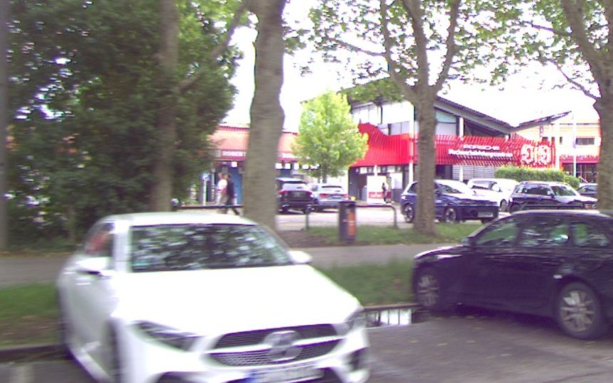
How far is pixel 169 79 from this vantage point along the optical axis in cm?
1690

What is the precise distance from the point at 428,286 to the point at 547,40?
893 inches

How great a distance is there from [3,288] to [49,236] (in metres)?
6.66

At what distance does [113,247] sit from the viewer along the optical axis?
19.6 feet

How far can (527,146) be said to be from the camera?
49422mm

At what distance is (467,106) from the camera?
48029 mm

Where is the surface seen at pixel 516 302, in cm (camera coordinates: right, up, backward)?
(261, -133, -841)

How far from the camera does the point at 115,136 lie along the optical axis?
16128 millimetres

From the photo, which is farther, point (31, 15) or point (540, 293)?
point (31, 15)

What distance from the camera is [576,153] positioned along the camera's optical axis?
246 feet

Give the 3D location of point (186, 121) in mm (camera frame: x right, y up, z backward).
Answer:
(-2728, 1587, -16987)

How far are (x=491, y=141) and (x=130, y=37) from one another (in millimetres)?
35571

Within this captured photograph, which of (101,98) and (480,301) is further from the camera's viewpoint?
(101,98)

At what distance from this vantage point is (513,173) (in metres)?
45.5

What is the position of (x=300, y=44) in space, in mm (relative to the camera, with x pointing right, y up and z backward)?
(-150, 5605, -28117)

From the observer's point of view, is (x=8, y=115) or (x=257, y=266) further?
(x=8, y=115)

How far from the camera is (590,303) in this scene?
7.33m

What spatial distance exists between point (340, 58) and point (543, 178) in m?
24.9

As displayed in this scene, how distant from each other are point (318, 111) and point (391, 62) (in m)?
18.4

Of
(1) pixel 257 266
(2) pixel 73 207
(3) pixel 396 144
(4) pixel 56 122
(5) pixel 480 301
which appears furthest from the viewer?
(3) pixel 396 144

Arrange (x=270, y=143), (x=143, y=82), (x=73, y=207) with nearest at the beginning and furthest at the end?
(x=270, y=143) < (x=143, y=82) < (x=73, y=207)

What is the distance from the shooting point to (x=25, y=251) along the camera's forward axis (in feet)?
50.1

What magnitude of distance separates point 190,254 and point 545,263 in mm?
3976
